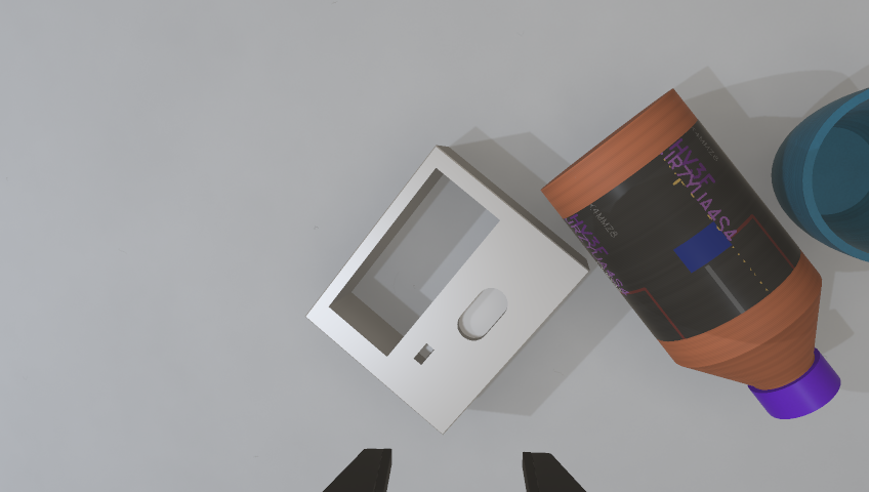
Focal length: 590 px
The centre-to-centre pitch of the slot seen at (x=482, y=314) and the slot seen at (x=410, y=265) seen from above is 1.5in.
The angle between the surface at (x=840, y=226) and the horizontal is 75 deg.
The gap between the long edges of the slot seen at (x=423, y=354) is 0.2in.
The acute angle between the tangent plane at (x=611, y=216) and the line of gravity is 60 deg.
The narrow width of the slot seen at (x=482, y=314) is 0.6in.
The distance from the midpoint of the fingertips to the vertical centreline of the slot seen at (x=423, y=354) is 1.5in.
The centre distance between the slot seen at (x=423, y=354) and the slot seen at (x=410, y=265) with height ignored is 1.6in.
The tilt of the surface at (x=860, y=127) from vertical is 18 deg.
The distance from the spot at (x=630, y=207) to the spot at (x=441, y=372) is 4.5in.
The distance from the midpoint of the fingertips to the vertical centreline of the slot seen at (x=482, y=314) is 0.4in.
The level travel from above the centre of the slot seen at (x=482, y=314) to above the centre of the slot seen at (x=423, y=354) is 1.3in.
